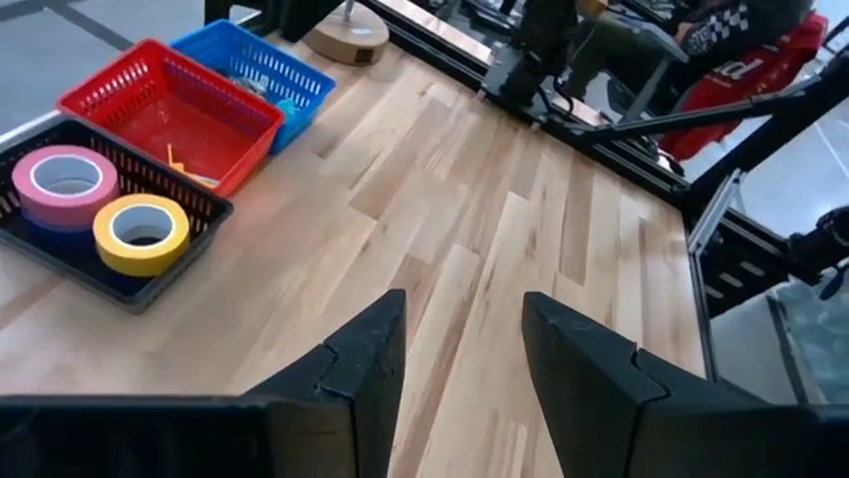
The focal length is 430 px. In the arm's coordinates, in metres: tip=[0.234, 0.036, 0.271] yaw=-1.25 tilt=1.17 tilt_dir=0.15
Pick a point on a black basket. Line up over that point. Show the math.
Black basket: pixel (146, 177)
Where the gripper would land: below the picture
Offset right in the picture ≈ -0.183 m
Offset up in the picture ≈ 0.228 m
Picture right, in the arm's axes = (cos(yaw), sin(yaw)) = (cos(-1.25), sin(-1.25)) = (0.315, -0.949)
Picture up, in the arm's axes = (-sin(yaw), cos(yaw)) = (0.949, 0.315)
Move = offset right × picture right + offset up × picture up = -0.183 × (0.315, -0.949) + 0.228 × (0.949, 0.315) = (0.159, 0.245) m
Target = tip + move = (0.234, 0.036) + (0.159, 0.245) = (0.393, 0.281) m
Length of the move = √(0.159² + 0.245²) = 0.292 m
Lined up already (within 0.02 m)? 0.292 ≥ 0.02, so no
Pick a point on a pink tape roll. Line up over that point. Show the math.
Pink tape roll: pixel (63, 174)
Where the gripper would land: below the picture
Offset right in the picture ≈ -0.232 m
Offset up in the picture ≈ 0.203 m
Picture right, in the arm's axes = (cos(yaw), sin(yaw)) = (cos(-1.25), sin(-1.25)) = (0.315, -0.949)
Picture up, in the arm's axes = (-sin(yaw), cos(yaw)) = (0.949, 0.315)
Move = offset right × picture right + offset up × picture up = -0.232 × (0.315, -0.949) + 0.203 × (0.949, 0.315) = (0.120, 0.284) m
Target = tip + move = (0.234, 0.036) + (0.120, 0.284) = (0.354, 0.320) m
Length of the move = √(0.120² + 0.284²) = 0.308 m
Lined up already (within 0.02 m)? 0.308 ≥ 0.02, so no
